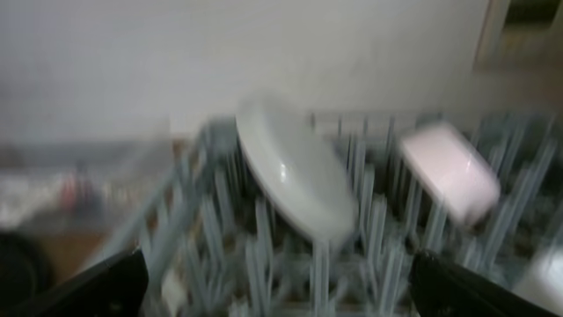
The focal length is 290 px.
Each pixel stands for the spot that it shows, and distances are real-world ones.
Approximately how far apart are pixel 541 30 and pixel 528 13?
4.3 cm

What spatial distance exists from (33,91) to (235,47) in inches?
18.03

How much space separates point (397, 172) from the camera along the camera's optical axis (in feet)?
1.296

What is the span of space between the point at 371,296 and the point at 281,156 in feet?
0.500

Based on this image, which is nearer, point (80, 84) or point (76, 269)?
point (76, 269)

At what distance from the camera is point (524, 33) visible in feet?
1.688

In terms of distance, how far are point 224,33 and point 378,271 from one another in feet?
1.548

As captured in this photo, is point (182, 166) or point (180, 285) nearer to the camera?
point (180, 285)

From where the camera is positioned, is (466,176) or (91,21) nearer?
(466,176)

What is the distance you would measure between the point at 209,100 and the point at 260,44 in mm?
157

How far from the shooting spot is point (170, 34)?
0.539m

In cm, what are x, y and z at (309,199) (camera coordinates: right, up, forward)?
(2.5, -3.5, 23.9)

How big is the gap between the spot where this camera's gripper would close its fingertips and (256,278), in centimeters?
16.0

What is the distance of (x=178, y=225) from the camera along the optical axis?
0.310 metres

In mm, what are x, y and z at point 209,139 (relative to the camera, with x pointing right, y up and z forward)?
(-102, 27, 422)

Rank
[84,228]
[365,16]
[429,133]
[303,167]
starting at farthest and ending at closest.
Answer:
[365,16]
[84,228]
[429,133]
[303,167]

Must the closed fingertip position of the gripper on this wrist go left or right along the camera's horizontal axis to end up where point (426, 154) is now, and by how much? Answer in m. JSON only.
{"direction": "right", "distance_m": 0.154}

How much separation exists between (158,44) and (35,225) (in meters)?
0.366

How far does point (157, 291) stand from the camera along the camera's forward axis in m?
0.259

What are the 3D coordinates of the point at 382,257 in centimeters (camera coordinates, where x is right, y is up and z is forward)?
(10.7, -10.3, 29.4)

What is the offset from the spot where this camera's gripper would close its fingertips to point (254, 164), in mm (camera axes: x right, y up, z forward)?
(-20, 29, 146)

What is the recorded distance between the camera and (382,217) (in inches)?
10.14

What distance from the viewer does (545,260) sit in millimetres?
174

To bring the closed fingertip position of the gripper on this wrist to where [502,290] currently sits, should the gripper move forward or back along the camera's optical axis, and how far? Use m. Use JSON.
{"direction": "back", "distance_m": 0.030}

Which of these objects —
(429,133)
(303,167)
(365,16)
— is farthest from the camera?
(365,16)

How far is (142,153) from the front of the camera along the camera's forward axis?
1.821 feet

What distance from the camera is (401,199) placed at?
375mm
